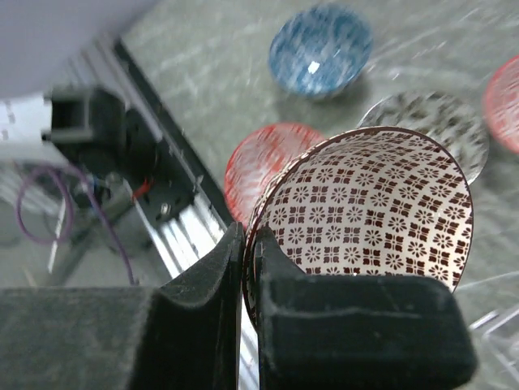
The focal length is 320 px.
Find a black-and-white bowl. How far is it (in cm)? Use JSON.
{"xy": [434, 122], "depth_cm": 33.6}
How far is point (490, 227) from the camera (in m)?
0.319
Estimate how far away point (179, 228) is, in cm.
42.5
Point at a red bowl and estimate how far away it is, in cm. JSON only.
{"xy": [272, 158], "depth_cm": 36.4}
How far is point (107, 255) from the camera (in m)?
0.462
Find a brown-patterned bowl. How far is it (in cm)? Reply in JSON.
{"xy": [365, 211], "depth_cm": 19.4}
